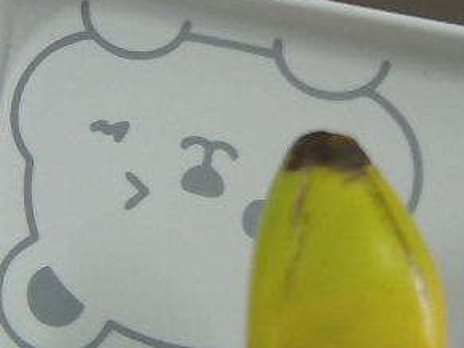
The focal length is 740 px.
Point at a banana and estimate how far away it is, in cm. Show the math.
Pixel: (346, 345)
Edge pixels: (251, 290), (442, 290)
Size in the image = 442 - 251 = 191 px
True size ≈ 3.3 cm
Distance from the camera = focal length · true size / size in the image = 740 · 3.3 / 191 = 12.8 cm
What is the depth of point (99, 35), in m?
0.204
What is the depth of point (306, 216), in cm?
12.8
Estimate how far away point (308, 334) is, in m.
0.123
